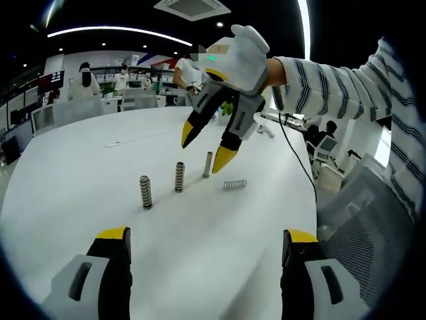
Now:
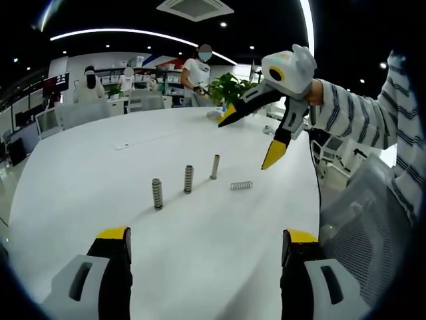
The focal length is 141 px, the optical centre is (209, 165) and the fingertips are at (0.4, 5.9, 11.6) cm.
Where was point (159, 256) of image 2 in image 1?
[152, 255]
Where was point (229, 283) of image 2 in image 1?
[228, 282]
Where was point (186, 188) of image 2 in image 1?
[177, 186]
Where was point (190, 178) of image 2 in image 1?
[181, 176]
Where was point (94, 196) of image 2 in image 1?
[84, 194]
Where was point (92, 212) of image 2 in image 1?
[83, 210]
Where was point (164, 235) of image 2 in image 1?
[153, 235]
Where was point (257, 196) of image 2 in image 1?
[251, 195]
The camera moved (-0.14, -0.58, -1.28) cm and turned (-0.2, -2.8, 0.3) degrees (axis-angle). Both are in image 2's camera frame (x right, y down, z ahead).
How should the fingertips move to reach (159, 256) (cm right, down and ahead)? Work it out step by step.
In image 1: (152, 255)
Lens distortion: too large to triangulate
Depth ≈ 15.0 cm
Right of the camera ≈ -6.6 cm
Down from the camera ≈ 12.1 cm
Offset = (right, down, depth) − fingertips = (-6.6, 12.1, 15.0) − (0.4, 5.9, 11.6) = (-7.0, 6.2, 3.4) cm
If I closed now, would that point be between the fingertips? no
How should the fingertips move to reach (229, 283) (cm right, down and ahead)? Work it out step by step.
In image 1: (228, 282)
Lens distortion: too large to triangulate
Depth ≈ 12.9 cm
Right of the camera ≈ 2.5 cm
Down from the camera ≈ 14.7 cm
Offset = (right, down, depth) − fingertips = (2.5, 14.7, 12.9) − (0.4, 5.9, 11.6) = (2.1, 8.8, 1.3) cm
If I closed now, would that point be between the fingertips? no
